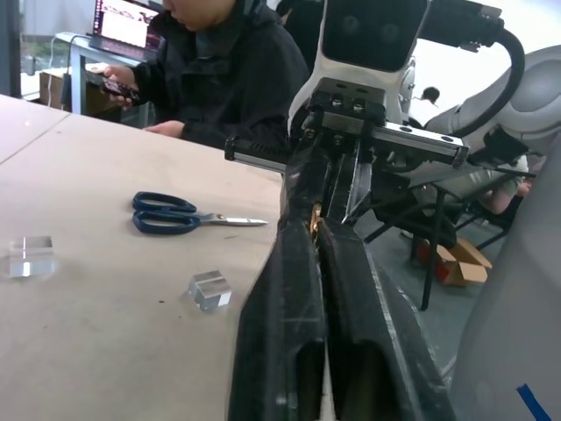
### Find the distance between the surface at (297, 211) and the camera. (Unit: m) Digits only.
0.100

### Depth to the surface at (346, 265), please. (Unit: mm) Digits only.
68

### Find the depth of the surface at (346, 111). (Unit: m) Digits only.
0.160

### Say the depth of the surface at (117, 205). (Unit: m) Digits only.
0.400

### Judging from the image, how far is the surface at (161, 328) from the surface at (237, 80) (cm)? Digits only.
71.3

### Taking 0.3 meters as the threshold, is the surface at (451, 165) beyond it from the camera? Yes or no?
no

